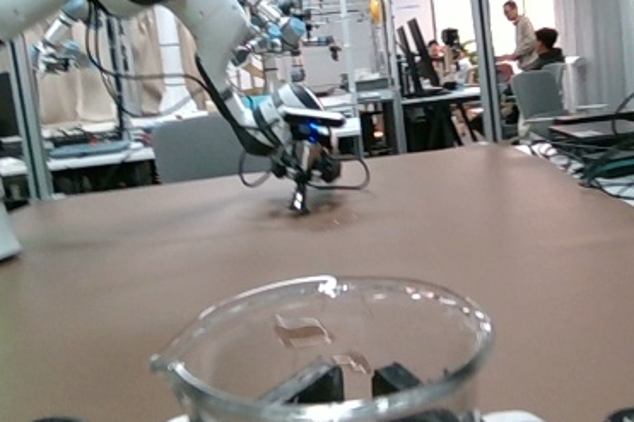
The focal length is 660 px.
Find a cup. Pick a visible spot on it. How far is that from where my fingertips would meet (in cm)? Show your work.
Where the fingertips would meet: pixel (361, 375), depth ~ 16.4 cm
Cup: pixel (323, 388), depth ~ 13.2 cm
Ahead = object depth - fingertip depth = 13.2 - 16.4 = -3.2 cm
Right of the fingertips ~ -0.5 cm
Down from the fingertips ~ -0.9 cm
Distance = sqrt(ahead**2 + right**2 + down**2) = sqrt((-3.2)**2 + (-0.5)**2 + (-0.9)**2) = 3.4 cm
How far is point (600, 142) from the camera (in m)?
1.36
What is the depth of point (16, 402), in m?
0.54
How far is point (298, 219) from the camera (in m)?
1.13
